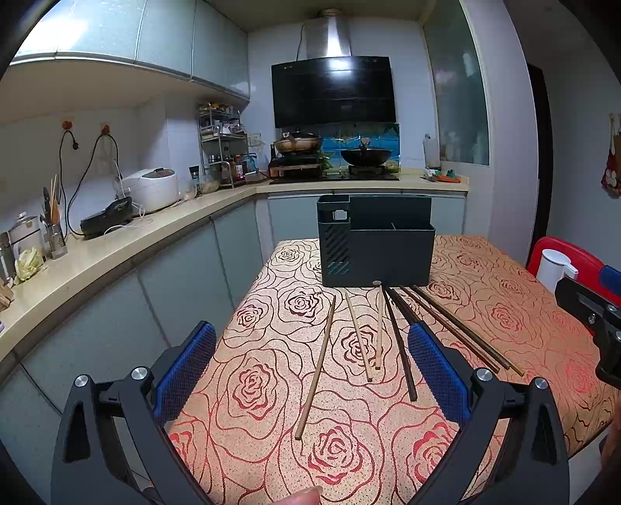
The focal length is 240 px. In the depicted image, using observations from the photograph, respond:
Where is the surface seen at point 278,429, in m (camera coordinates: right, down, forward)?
(-0.032, 0.174, 0.195)

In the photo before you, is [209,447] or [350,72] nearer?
[209,447]

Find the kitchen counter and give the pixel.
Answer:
(97,256)

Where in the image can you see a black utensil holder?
(376,244)

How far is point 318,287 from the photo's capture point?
45.7 centimetres

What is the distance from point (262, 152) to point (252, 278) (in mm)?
1018

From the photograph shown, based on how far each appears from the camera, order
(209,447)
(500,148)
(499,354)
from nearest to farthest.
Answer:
1. (209,447)
2. (499,354)
3. (500,148)

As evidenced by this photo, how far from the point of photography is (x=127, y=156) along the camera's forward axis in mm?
975

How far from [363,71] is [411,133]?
1.864 feet

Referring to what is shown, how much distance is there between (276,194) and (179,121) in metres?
0.754

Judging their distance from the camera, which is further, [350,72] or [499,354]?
[350,72]

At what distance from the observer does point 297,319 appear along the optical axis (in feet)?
1.217

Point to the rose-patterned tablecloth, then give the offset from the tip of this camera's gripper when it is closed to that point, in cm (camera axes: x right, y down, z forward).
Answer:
(252,388), offset (-6.7, 12.0, 11.7)

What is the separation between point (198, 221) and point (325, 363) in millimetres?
735

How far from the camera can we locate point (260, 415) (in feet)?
0.695

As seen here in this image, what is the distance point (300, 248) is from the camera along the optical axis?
65.8 centimetres

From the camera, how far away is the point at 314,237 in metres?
1.341

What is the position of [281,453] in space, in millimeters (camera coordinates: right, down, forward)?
(-26, 184, 168)

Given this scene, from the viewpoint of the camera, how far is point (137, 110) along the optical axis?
3.117 ft

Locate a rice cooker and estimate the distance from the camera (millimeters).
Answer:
(151, 188), 878 millimeters

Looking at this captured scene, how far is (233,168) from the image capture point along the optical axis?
142.8 cm
